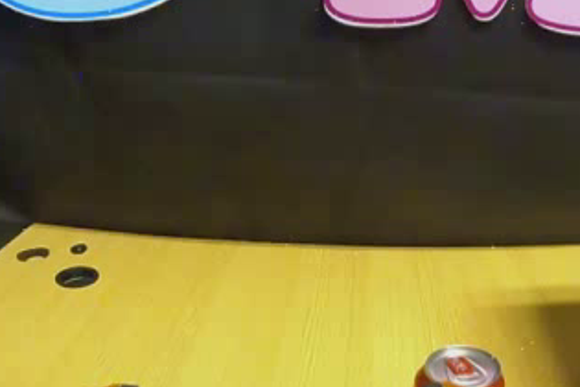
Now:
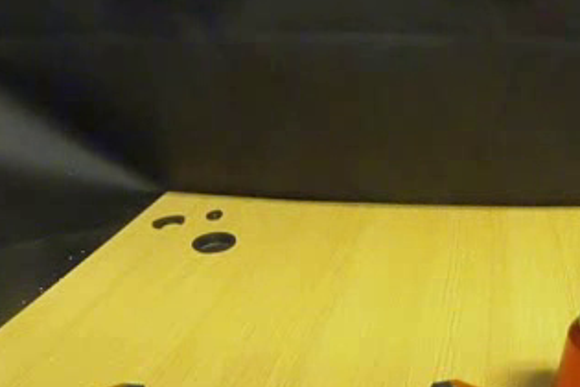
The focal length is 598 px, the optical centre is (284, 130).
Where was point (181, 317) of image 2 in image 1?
[46, 349]
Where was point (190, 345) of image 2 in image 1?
[55, 377]
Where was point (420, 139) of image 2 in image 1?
[277, 178]
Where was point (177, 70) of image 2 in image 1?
[40, 104]
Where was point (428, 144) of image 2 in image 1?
[284, 184]
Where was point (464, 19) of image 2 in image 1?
[326, 63]
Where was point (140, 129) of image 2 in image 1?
[5, 161]
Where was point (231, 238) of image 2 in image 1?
[94, 272]
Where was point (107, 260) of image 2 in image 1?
out of view
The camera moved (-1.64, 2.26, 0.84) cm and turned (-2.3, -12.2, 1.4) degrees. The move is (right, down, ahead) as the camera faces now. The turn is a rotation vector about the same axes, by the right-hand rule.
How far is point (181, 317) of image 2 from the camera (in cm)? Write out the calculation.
Match in image 1: (46, 349)
Lens distortion: too large to triangulate
Estimated depth ~ 56.8 cm
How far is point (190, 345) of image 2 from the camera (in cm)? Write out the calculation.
Match in image 1: (55, 377)
Lens distortion: too large to triangulate
Estimated depth ~ 52.3 cm
